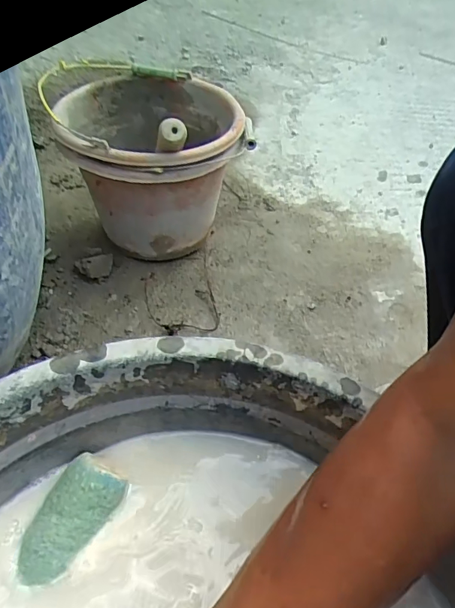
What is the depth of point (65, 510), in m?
0.402
